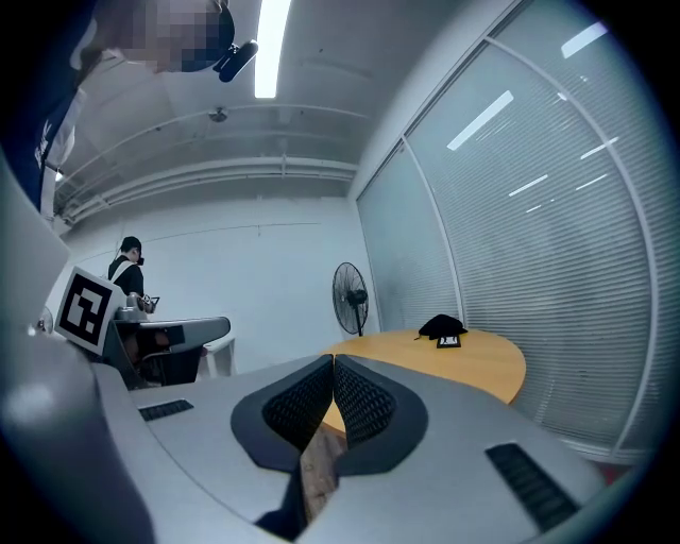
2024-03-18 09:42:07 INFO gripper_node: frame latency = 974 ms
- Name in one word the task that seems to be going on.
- Manipulation
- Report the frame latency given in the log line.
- The frame latency is 974 ms.
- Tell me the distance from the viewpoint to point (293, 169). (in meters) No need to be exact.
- 1.7 m
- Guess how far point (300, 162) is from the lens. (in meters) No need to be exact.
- 1.6 m
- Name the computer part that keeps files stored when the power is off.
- The storage drive, such as an SSD.
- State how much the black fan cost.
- Can't tell from the photo.
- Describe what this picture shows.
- A fisheye view from a gripper shows a room with a wooden table holding a black item, a black fan by a white wall, a person in dark clothes in the background, and glass panels with blinds on the right.
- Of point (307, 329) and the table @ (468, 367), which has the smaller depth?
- The table @ (468, 367)
